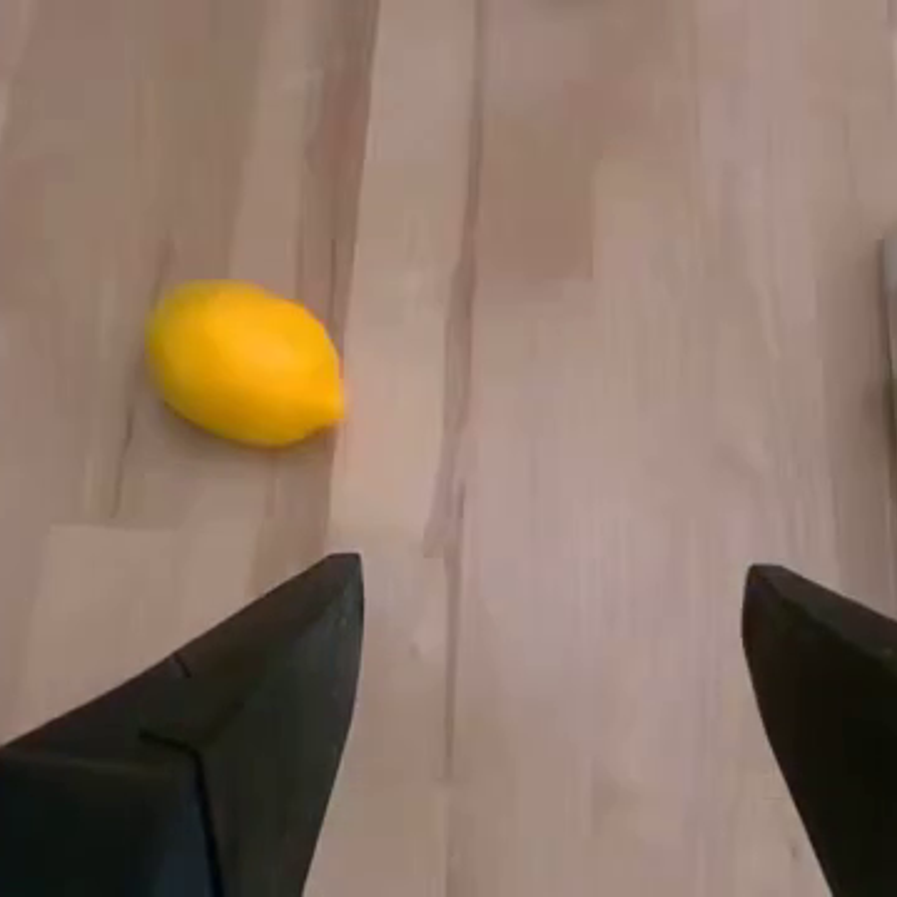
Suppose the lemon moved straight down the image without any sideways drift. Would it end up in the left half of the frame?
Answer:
yes
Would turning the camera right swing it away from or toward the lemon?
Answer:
away from
